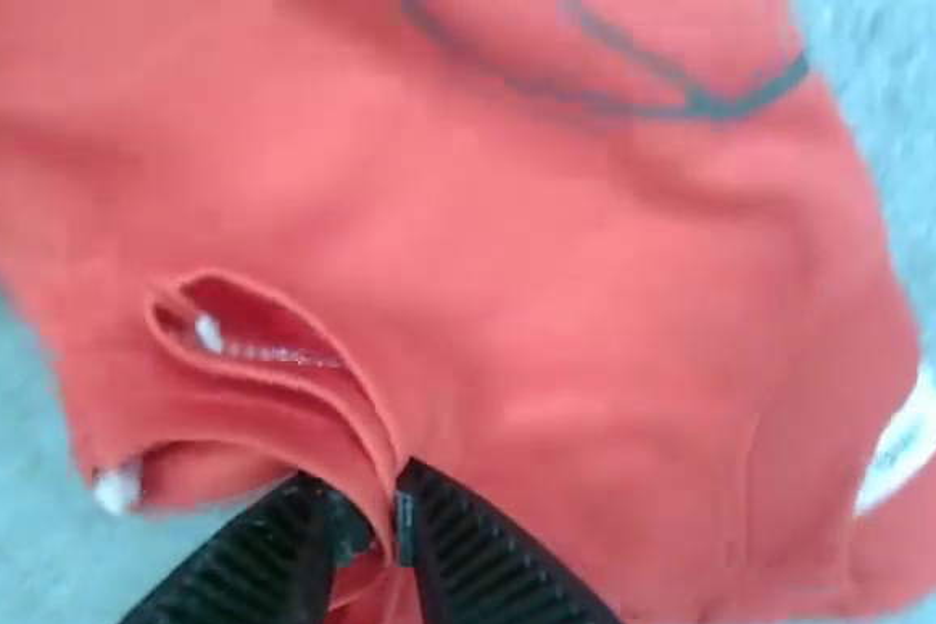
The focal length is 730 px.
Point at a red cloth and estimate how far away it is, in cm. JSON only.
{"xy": [575, 234], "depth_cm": 14.7}
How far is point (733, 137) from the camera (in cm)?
14.2
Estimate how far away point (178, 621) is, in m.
0.091
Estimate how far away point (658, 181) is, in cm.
14.5
